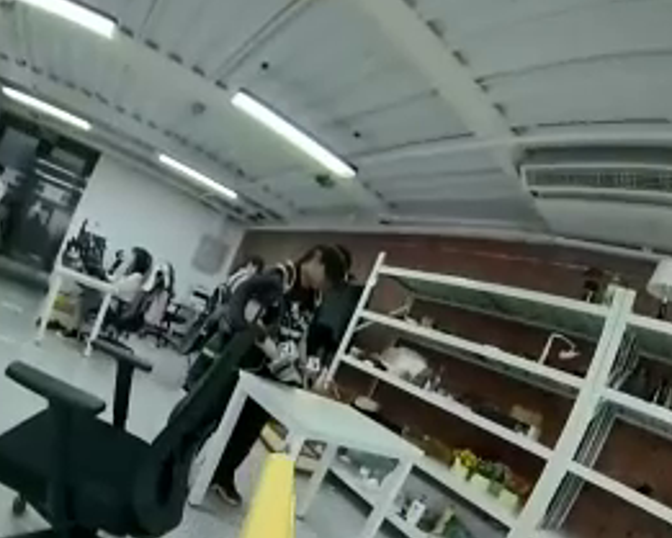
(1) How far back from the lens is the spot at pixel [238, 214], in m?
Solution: The spot at pixel [238, 214] sits about 5.679 metres away.
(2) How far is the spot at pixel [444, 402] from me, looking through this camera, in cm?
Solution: Roughly 248.3 centimetres.
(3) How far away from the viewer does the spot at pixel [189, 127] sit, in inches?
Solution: That's 180.8 inches.
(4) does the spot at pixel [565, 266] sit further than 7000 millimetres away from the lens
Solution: no
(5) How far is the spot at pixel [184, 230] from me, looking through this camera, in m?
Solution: 5.314 metres, roughly.
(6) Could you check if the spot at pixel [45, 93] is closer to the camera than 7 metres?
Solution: yes
